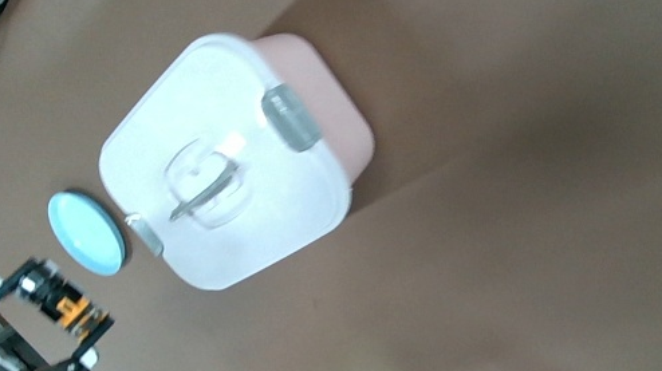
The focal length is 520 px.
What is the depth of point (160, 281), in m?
1.023
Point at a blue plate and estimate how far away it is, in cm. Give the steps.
Location: (85, 228)
Opposite edges: (52, 198), (121, 266)
Size in the image = sqrt((121 - 52)**2 + (266 - 198)**2) = 97 px
Real size ~ 18.5 cm
Distance from the camera = focal length * real size / size in the image = 520 * 18.5 / 97 = 99.2 cm
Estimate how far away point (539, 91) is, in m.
0.550
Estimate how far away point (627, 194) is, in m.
0.566
